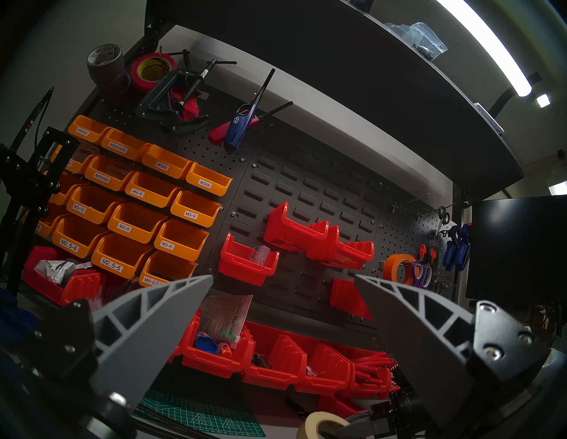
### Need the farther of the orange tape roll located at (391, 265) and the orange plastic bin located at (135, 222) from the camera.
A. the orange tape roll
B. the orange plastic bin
A. the orange tape roll

